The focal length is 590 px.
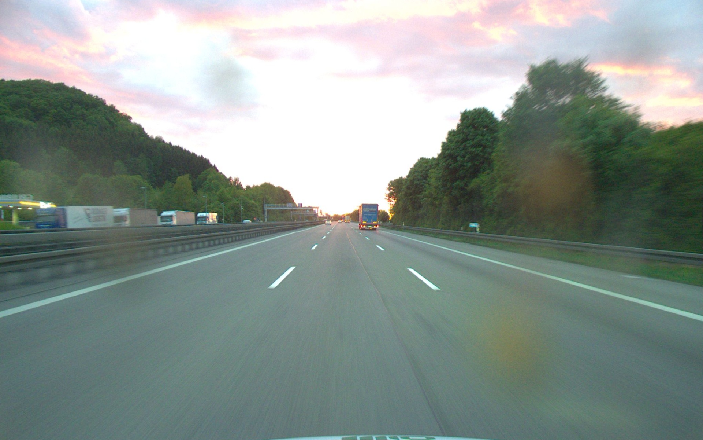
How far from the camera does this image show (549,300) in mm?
11964

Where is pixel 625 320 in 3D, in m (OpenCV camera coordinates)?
(4.35, 1.60, 9.58)

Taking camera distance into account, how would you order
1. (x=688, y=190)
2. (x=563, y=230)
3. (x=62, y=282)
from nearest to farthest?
(x=62, y=282) → (x=688, y=190) → (x=563, y=230)

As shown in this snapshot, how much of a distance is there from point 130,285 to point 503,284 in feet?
29.5

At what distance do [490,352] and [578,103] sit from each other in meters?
33.2

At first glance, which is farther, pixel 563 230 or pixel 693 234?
pixel 563 230

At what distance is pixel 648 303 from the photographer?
1159 cm

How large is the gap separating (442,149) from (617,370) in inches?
2317

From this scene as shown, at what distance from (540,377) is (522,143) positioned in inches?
1509

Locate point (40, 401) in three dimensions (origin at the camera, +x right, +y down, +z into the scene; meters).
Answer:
(-2.71, 1.50, 5.06)

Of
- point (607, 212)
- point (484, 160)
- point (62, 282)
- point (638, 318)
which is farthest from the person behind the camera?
point (484, 160)

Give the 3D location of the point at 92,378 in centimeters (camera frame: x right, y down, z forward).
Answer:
(-257, 150, 574)

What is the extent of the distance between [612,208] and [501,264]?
1137 centimetres

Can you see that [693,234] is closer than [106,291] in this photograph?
No

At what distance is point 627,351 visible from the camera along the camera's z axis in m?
7.29

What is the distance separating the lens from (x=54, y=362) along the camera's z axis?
20.8ft

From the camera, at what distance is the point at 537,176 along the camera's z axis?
40693 millimetres

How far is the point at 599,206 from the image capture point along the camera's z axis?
33031mm

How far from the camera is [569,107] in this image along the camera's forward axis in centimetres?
3909

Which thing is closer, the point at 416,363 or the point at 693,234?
the point at 416,363

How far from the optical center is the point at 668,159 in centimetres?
2558

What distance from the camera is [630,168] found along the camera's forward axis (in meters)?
29.4

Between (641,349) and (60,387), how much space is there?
656 centimetres
